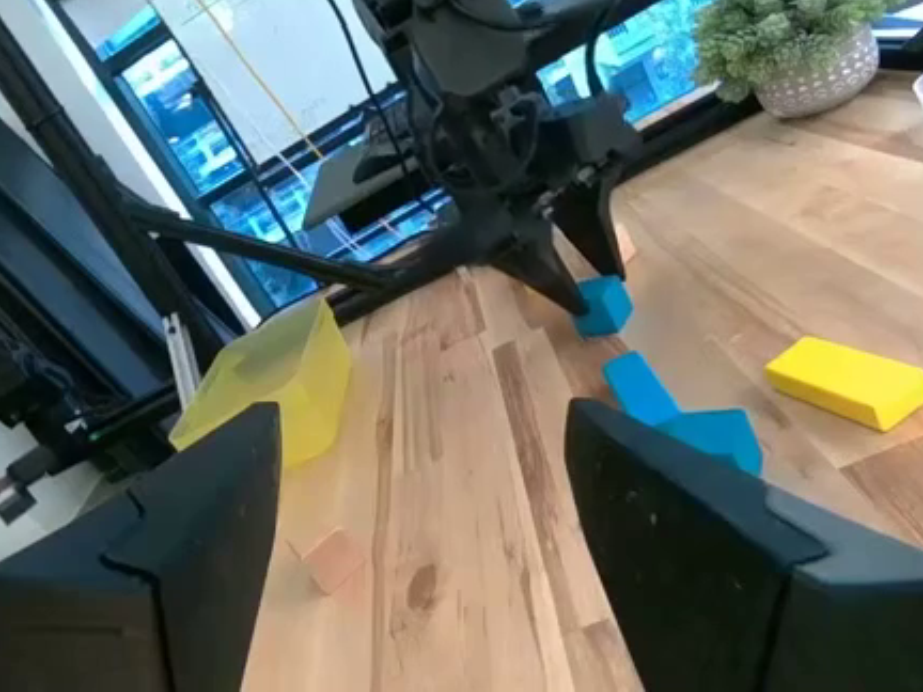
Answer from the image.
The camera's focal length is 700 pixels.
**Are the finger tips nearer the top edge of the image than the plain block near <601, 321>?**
no

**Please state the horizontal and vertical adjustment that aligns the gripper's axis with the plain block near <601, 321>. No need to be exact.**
right: 149 millimetres and down: 117 millimetres

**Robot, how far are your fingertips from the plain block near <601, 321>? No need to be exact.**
393 millimetres

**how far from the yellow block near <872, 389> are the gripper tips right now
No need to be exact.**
282 millimetres

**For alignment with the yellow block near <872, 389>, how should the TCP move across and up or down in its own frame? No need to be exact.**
right: 208 millimetres and down: 81 millimetres

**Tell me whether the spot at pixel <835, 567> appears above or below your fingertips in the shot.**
below

